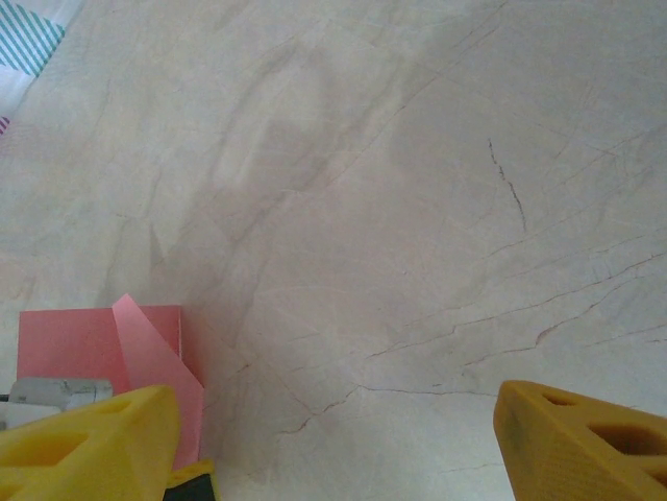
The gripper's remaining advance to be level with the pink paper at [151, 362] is 12.5 cm.
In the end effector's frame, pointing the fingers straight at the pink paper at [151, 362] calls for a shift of 11.0 cm left and 9.8 cm down.
